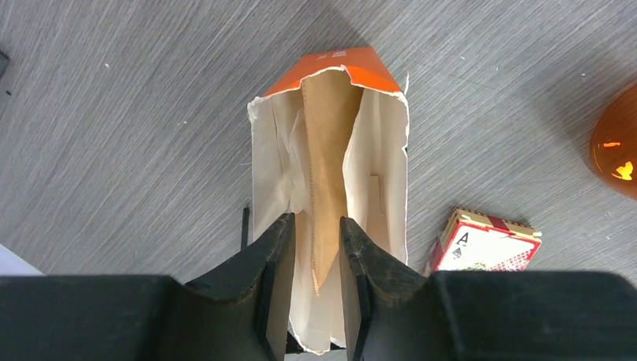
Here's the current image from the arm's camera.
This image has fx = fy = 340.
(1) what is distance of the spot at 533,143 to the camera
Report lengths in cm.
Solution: about 24.5 centimeters
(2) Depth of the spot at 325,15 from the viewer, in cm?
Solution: about 22.9 centimeters
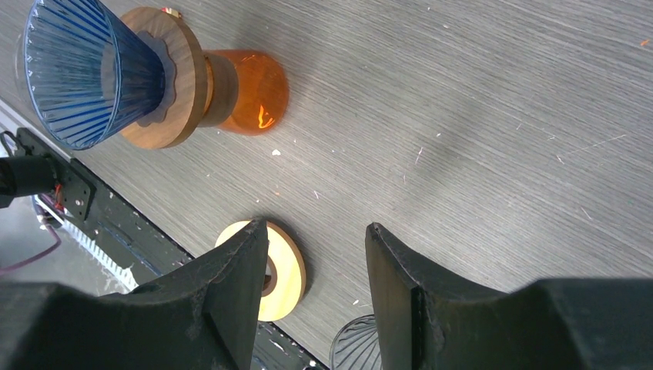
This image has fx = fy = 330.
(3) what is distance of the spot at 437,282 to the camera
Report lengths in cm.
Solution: about 8.0 centimeters
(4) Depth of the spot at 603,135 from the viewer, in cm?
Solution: about 25.1 centimeters
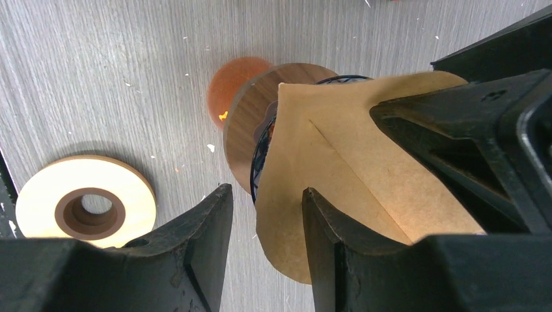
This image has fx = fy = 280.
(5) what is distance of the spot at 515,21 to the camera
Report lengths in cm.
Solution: about 39.5 centimeters
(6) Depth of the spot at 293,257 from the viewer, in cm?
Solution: about 14.0 centimeters
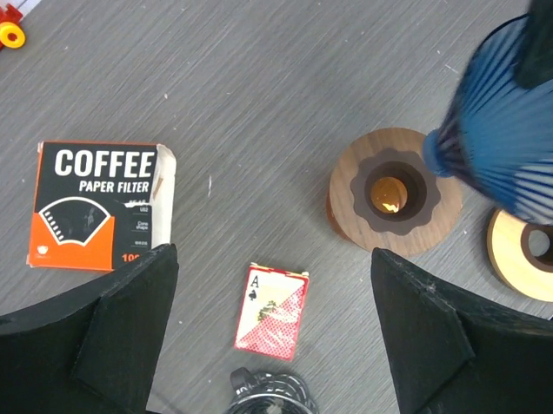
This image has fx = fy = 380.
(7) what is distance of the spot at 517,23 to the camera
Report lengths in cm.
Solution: about 16.6 centimeters
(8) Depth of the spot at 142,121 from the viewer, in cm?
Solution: about 45.3 centimeters
